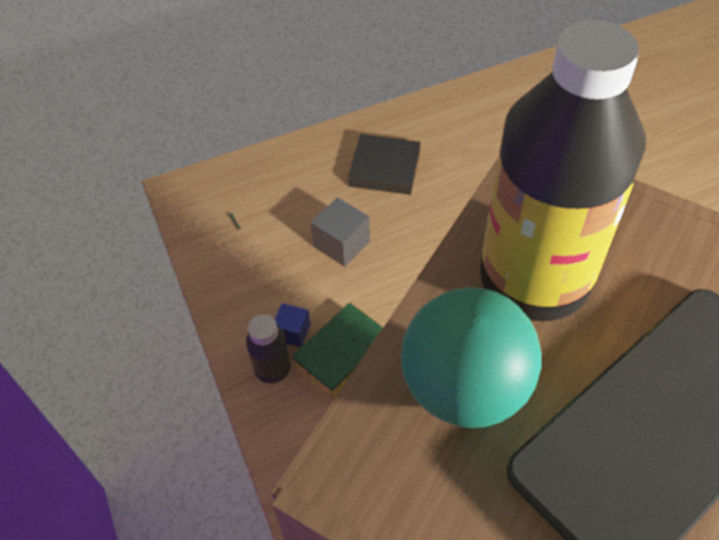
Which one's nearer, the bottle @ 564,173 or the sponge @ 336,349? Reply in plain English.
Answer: It looks like the bottle is nearer.
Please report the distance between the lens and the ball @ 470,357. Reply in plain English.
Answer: 32.9 cm from the camera.
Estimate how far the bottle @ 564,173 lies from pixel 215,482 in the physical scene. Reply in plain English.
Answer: Around 156.8 cm.
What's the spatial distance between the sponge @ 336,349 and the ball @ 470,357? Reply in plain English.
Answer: Around 57.5 cm.
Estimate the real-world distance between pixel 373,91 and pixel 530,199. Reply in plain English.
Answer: The distance is about 217.4 cm.
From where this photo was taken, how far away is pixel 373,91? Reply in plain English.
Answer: Around 244.7 cm.
